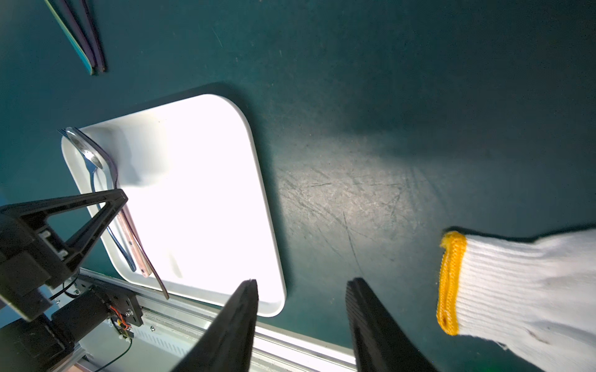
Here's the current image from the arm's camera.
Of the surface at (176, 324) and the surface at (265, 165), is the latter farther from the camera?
no
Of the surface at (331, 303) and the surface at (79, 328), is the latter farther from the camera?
yes
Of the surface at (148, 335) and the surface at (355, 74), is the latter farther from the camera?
no
